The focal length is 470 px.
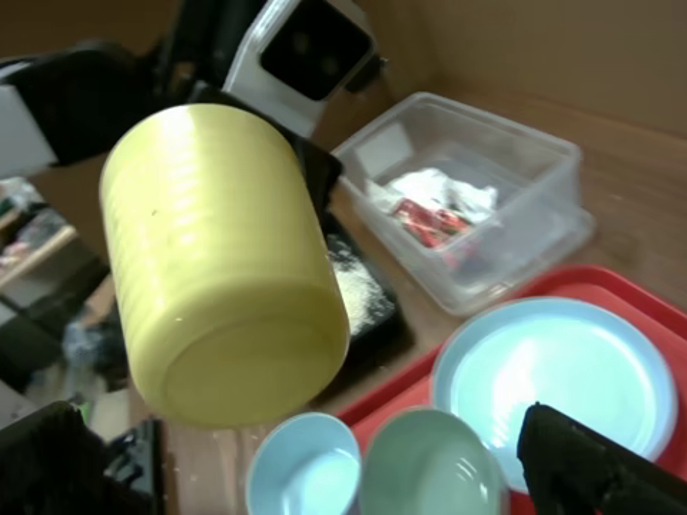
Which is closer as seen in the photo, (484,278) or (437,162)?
(484,278)

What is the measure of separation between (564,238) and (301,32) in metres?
0.417

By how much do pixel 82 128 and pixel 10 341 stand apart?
2.856 meters

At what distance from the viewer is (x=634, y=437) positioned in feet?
1.212

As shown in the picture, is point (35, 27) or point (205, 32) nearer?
point (205, 32)

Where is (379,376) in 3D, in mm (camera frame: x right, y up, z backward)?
(39, -131, -516)

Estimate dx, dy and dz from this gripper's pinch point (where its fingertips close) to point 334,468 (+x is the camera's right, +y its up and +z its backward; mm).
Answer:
(-1, -172, -360)

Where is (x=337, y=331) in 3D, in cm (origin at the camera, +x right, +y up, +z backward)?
(-0.2, -2.1, -13.4)

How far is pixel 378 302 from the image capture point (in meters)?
0.590

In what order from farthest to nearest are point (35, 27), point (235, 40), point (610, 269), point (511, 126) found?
point (35, 27), point (511, 126), point (610, 269), point (235, 40)

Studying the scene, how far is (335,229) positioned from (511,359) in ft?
1.151

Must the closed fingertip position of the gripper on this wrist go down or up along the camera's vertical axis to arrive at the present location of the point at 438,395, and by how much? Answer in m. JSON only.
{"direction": "down", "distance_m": 0.097}

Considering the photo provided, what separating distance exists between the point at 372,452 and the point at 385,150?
47.2 cm

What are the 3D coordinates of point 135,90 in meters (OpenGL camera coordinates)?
(-0.119, 0.095, -0.254)

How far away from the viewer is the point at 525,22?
25.49 inches

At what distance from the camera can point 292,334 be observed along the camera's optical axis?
0.126m

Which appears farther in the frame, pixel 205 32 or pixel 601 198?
pixel 601 198

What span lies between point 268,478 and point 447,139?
1.762 ft

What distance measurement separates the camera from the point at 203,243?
4.51 inches

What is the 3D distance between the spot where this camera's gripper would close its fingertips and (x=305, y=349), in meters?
0.038

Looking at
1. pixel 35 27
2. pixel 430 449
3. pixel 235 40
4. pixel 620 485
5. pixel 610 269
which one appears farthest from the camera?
pixel 35 27

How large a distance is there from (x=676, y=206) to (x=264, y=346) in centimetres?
52.8

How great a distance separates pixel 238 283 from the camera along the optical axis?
11.0 cm

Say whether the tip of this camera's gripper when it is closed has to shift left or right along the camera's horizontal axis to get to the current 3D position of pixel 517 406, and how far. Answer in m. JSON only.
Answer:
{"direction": "right", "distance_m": 0.161}

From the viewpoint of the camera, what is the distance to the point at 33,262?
74.68 inches

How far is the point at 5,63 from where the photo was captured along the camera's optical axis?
0.243 meters

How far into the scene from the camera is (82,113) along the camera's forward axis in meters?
0.250
